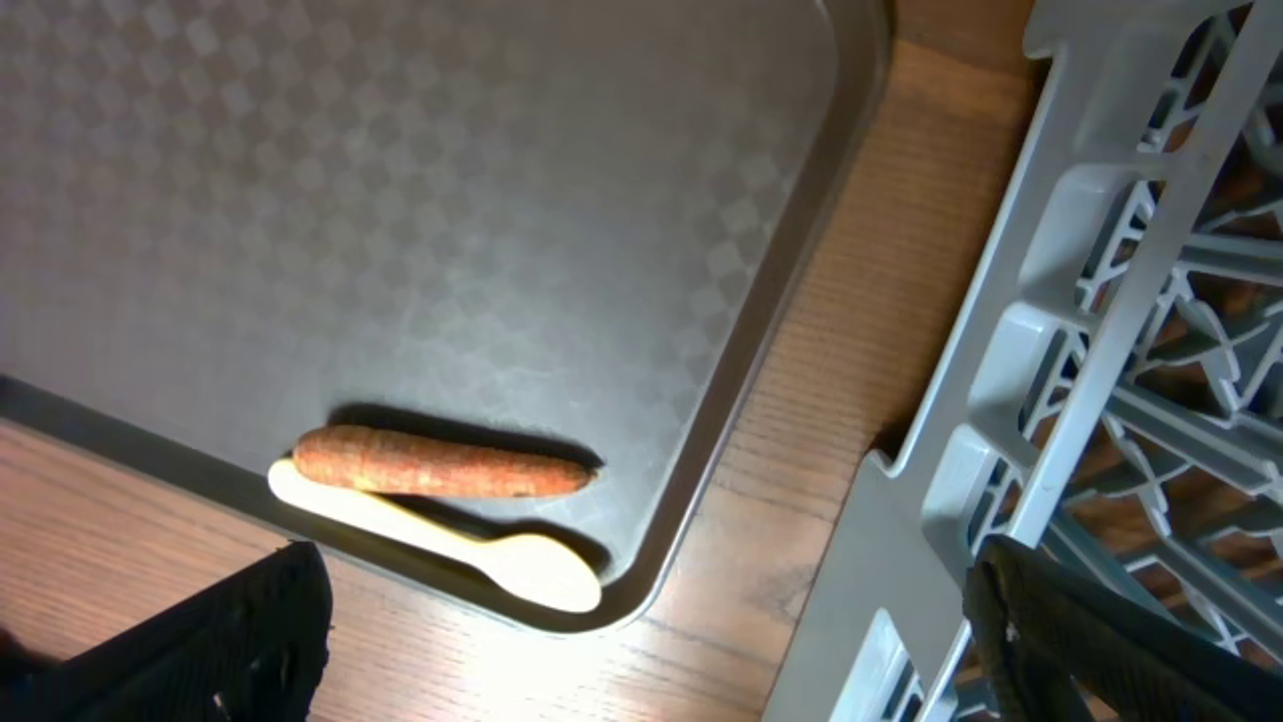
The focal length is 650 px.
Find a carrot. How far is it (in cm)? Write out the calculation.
Pixel: (371, 460)
Opposite edges: (296, 448), (575, 490)
Apparent span = sqrt((575 - 296)^2 + (490 - 448)^2) = 282 px
Physical span ≈ 11.8 cm
Distance = focal length * physical span / apparent span = 650 * 11.8 / 282 = 27.2 cm
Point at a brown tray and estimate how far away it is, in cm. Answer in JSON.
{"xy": [438, 217], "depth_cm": 26.2}
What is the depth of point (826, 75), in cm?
23.2
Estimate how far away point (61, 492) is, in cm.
32.5
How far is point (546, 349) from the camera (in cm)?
27.2
